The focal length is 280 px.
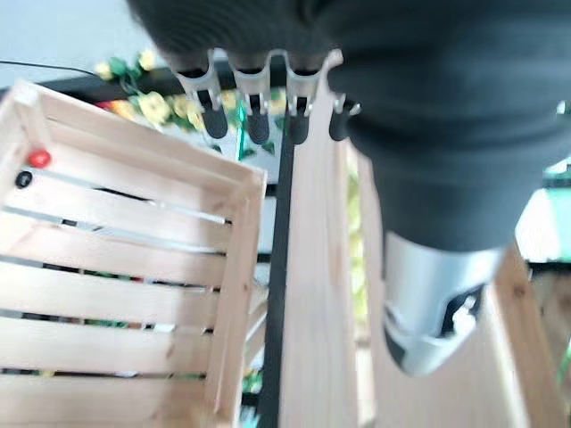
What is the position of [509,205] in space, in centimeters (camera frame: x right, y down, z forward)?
(4.7, -0.5, 6.1)

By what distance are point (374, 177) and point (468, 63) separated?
0.032m

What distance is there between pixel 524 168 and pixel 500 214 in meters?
0.011

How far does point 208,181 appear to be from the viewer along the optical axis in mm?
451

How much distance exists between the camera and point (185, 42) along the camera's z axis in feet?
0.253

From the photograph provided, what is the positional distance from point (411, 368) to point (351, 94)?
0.300 feet

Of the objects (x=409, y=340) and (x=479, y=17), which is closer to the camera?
(x=479, y=17)

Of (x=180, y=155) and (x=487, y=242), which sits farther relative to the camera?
(x=180, y=155)

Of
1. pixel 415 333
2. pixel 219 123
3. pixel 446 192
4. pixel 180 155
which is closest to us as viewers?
pixel 446 192

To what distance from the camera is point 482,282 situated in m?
0.074

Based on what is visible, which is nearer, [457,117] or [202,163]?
[457,117]

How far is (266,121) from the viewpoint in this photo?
0.568 feet

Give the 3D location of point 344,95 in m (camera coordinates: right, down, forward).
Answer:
(0.013, -0.034, 0.070)

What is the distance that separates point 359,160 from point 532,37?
22.7 cm

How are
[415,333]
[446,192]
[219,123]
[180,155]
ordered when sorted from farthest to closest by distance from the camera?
[180,155] > [219,123] > [415,333] > [446,192]

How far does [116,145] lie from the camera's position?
38.5 centimetres

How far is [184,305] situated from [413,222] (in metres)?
0.398

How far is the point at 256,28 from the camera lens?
0.068 meters

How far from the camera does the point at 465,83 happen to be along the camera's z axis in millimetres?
45

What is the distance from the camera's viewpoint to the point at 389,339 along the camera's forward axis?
100mm

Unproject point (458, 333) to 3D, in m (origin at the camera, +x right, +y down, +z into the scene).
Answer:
(0.049, 0.031, 0.084)

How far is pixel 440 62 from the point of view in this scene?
0.147 feet

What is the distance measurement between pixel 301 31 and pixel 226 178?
40.4 centimetres
